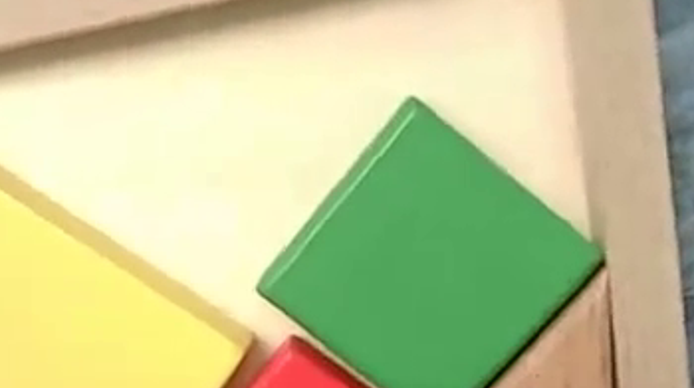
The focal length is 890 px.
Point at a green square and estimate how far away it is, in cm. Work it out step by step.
Location: (429, 264)
Endpoints: (331, 190), (522, 345)
Span in pixels = sqrt((522 - 331)**2 + (345 - 190)**2) = 246 px
True span ~ 3.5 cm
Depth = focal length * true span / span in pixels = 890 * 3.5 / 246 = 12.7 cm
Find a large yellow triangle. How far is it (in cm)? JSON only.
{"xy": [72, 365], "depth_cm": 13.1}
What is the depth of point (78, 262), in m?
0.13
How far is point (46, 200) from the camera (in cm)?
13.3
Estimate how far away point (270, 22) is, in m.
0.12
